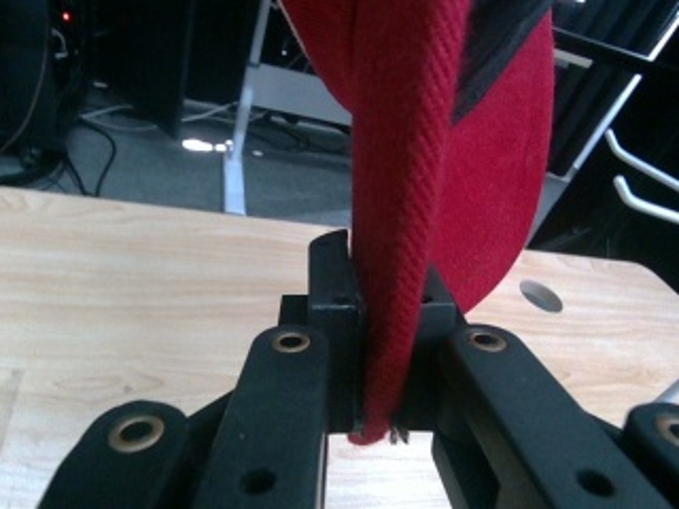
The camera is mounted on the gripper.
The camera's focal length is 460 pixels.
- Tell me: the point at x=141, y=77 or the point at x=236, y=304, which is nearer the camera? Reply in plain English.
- The point at x=236, y=304 sits closer.
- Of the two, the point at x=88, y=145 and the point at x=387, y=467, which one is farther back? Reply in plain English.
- The point at x=88, y=145 is the farther one.
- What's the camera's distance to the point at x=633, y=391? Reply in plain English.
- Somewhere near 1.4 ft.
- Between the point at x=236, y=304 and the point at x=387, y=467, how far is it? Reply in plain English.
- 0.5 ft or so.
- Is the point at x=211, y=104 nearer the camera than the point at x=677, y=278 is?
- No.
